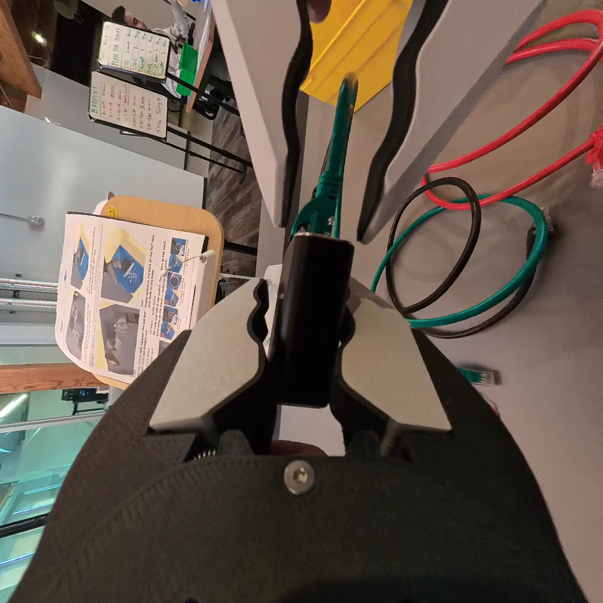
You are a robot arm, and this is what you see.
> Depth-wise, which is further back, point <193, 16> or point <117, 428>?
point <193, 16>
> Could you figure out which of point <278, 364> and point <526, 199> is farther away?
point <526, 199>
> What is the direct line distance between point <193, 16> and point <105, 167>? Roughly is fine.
approximately 230 cm
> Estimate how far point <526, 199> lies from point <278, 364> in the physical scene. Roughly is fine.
approximately 23 cm
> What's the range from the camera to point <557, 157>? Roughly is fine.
approximately 20 cm
